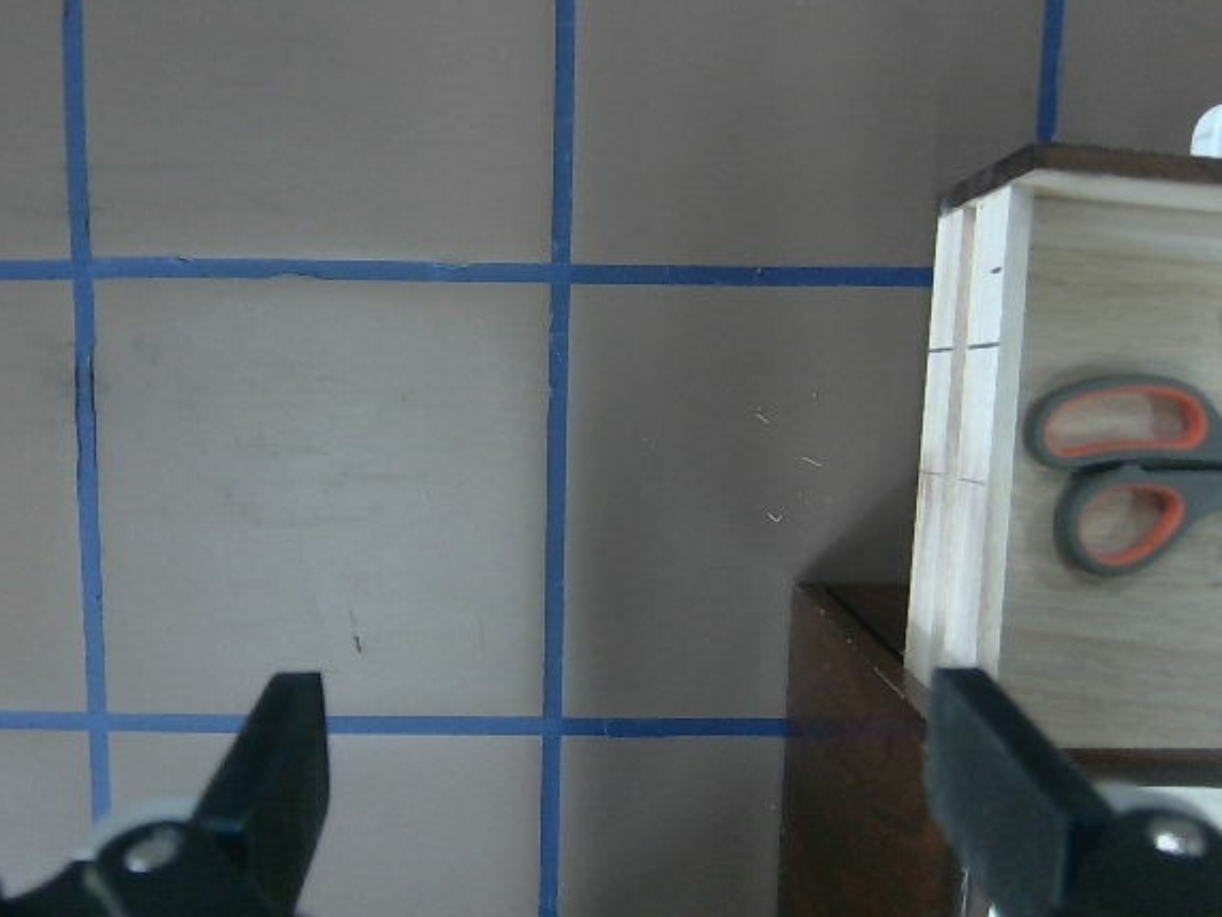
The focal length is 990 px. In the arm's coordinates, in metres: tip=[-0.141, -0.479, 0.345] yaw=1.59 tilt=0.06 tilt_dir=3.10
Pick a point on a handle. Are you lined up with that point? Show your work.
Handle: pixel (1116, 420)
Where the gripper would land: (566, 487)
Error right in the image ≈ 0.218 m
Error up in the image ≈ 0.039 m
Image right, in the arm's axes = (cos(yaw), sin(yaw)) = (cos(1.59), sin(1.59)) = (-0.019, 1.000)
Image up, in the arm's axes = (-sin(yaw), cos(yaw)) = (-1.000, -0.019)
Move = error right × image right + error up × image up = 0.218 × (-0.019, 1.000) + 0.039 × (-1.000, -0.019) = (-0.043, 0.217) m
New position = tip + move = (-0.141, -0.479) + (-0.043, 0.217) = (-0.184, -0.262) m
Distance to move = √((-0.043)² + 0.217²) = 0.221 m
Lined up (within 0.02 m)? 0.221 ≥ 0.02, so no
